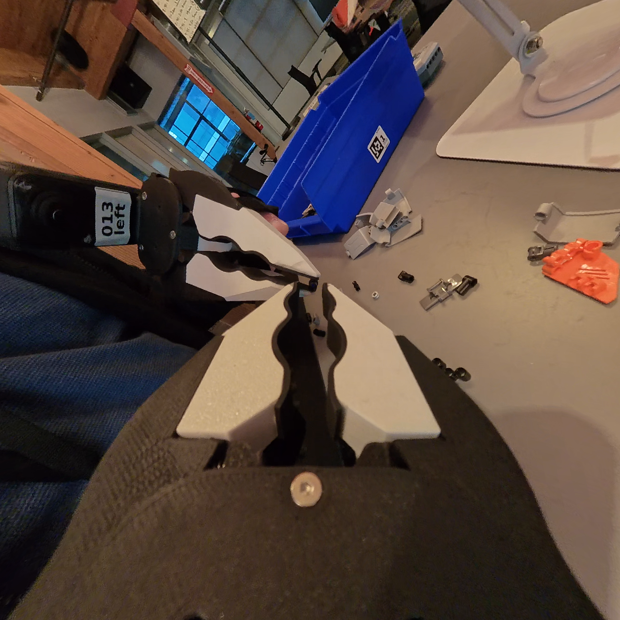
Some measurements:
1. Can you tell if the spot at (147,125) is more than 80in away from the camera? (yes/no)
Yes
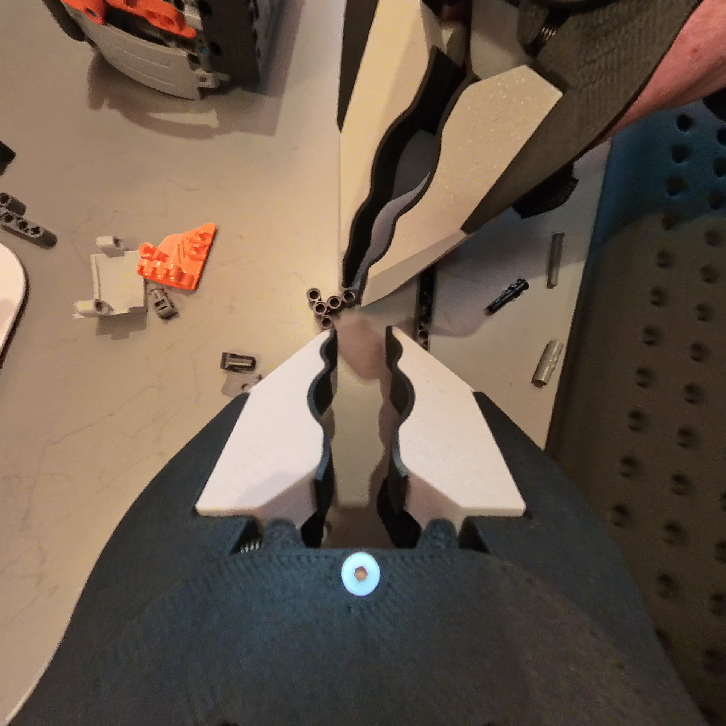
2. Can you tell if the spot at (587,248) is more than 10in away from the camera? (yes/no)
No
